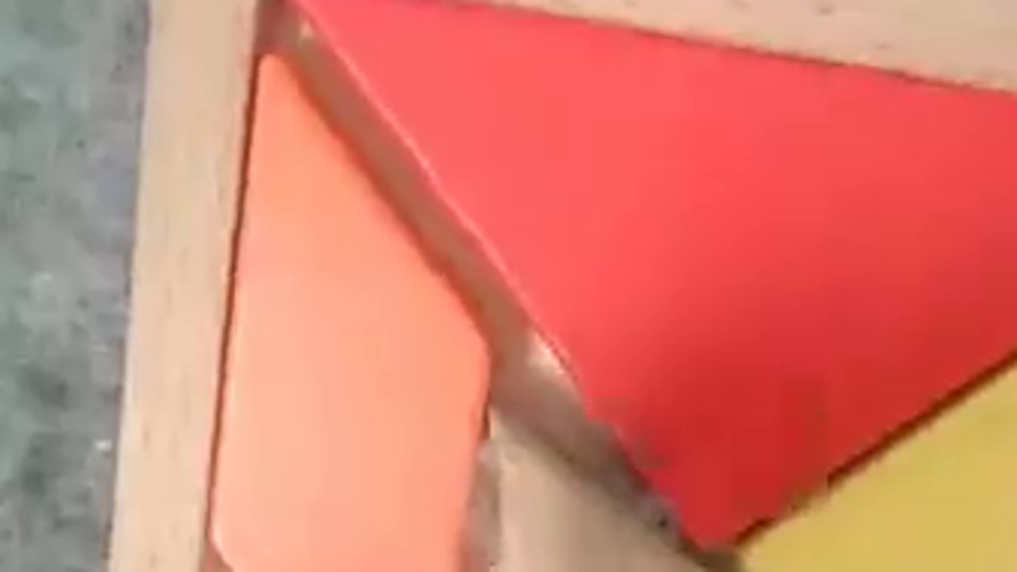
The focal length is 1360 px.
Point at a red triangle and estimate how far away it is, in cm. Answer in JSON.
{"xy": [771, 254], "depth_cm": 13.6}
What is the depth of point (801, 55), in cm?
13.0
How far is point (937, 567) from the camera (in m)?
0.143
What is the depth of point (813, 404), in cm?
13.9
